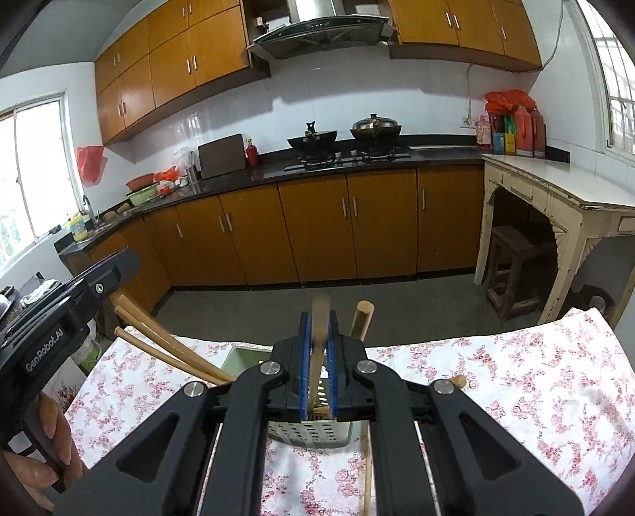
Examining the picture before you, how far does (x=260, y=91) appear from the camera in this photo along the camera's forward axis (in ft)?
5.052

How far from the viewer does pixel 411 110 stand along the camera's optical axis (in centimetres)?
146.2

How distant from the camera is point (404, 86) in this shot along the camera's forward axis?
54.43 inches

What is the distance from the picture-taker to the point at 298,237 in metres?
1.473

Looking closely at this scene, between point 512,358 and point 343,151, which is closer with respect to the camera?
point 512,358

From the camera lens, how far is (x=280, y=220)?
1.428m

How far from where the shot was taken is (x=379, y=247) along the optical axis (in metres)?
1.436

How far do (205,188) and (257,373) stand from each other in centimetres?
171.1

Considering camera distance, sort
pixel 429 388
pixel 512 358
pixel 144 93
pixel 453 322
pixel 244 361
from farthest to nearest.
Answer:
pixel 144 93, pixel 453 322, pixel 512 358, pixel 244 361, pixel 429 388

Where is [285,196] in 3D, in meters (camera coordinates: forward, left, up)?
(1.350, 0.176, 0.341)

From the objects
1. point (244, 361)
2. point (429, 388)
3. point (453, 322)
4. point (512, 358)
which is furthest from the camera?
point (453, 322)

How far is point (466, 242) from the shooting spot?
1.330 m

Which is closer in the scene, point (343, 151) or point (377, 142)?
point (377, 142)

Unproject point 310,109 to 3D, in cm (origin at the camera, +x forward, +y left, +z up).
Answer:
(157.5, 4.9, 107.4)

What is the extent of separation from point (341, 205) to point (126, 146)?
229.4cm

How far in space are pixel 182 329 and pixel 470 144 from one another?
246.6 centimetres

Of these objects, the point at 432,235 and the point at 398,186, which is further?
the point at 432,235

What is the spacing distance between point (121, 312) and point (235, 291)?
1700 mm

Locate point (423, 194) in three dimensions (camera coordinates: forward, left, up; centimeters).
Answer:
(123.1, -57.4, 34.5)

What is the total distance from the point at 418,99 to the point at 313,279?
1.495 meters

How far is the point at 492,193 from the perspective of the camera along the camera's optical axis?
102.4cm

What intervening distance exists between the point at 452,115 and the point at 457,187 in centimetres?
73.7

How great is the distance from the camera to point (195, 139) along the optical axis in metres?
1.779
